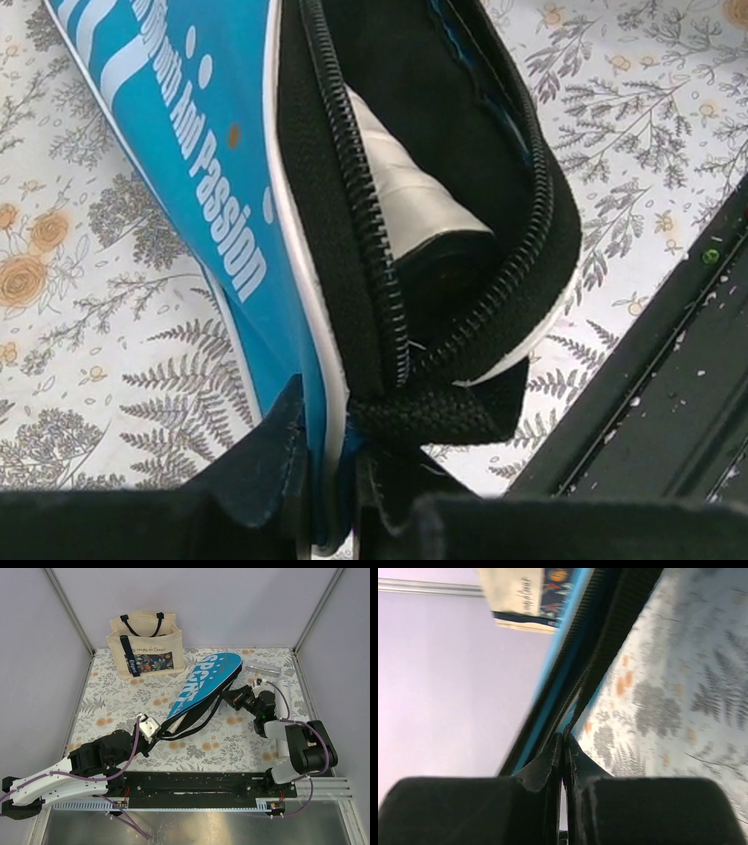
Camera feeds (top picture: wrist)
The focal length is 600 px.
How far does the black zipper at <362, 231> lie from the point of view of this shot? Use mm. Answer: Around 106 millimetres.
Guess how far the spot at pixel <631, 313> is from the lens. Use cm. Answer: Around 37.5 centimetres.
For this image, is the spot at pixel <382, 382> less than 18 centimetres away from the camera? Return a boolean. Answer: True
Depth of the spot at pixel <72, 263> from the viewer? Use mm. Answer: Around 403 millimetres.
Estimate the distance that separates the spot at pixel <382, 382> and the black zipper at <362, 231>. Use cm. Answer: Around 2.7 centimetres.
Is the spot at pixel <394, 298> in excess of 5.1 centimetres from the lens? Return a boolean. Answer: True
